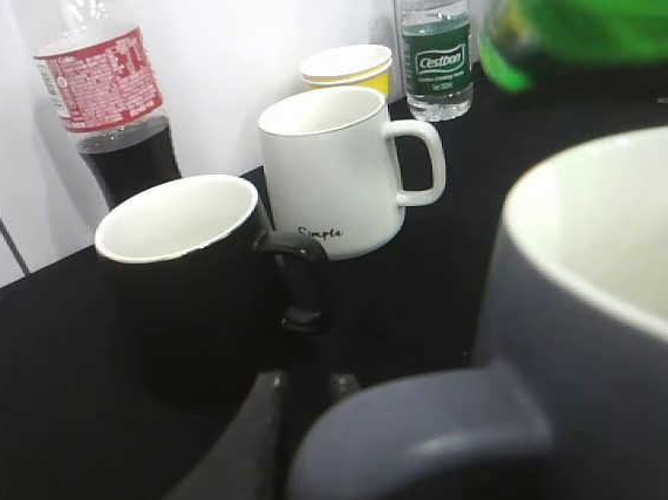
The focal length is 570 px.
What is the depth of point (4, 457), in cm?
27.6
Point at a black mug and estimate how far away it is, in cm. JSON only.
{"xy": [189, 282], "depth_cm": 25.3}
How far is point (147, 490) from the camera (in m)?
0.24
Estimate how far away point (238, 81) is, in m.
0.48
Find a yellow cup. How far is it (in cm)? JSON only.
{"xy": [346, 64], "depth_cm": 45.0}
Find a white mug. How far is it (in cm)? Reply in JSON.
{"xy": [334, 176], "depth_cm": 33.9}
